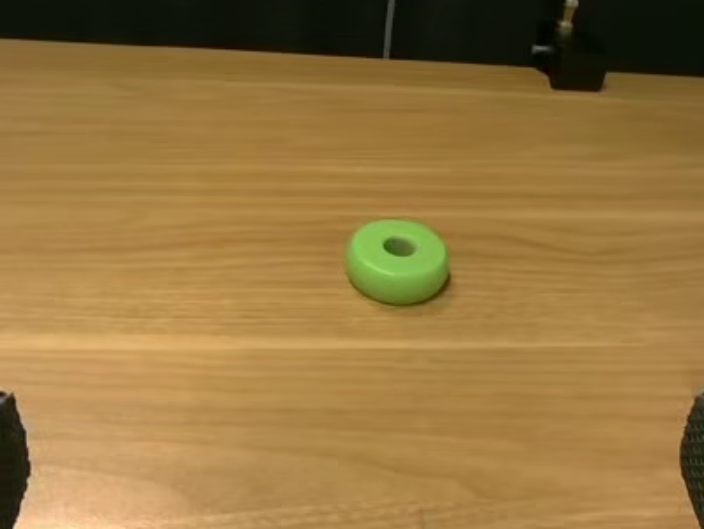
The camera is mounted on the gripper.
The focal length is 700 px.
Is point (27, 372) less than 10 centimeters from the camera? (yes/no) no
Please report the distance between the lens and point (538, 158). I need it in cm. Point (538, 158) sits about 48.4 centimeters away.
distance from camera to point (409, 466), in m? Approximately 0.274 meters.
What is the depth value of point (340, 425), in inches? Roughly 11.3 inches.
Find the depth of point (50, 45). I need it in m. About 0.563 meters from the camera.
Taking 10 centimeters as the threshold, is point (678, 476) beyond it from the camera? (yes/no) yes
